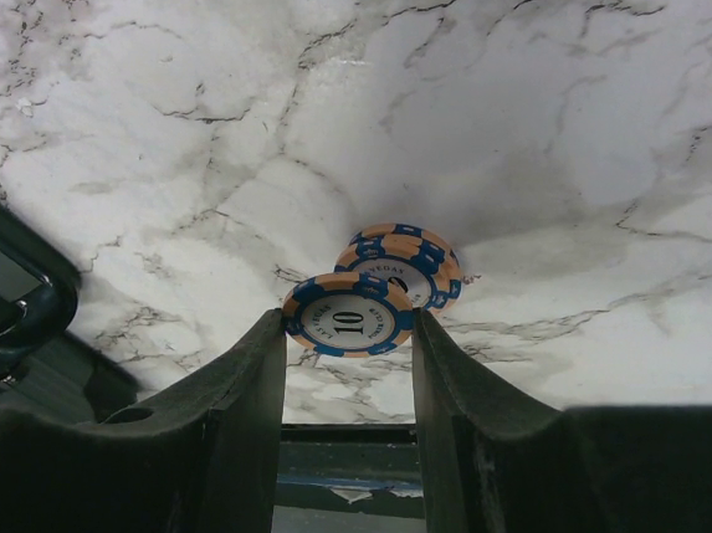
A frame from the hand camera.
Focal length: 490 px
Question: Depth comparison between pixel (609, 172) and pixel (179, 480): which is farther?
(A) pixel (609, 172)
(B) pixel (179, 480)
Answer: A

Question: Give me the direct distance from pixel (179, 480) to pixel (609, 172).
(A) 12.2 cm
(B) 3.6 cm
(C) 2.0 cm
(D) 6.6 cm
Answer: A

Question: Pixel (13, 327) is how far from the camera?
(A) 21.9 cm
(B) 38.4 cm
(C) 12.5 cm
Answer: A

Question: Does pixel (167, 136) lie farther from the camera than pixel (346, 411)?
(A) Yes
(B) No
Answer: B

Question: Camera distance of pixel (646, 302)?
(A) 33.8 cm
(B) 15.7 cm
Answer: B

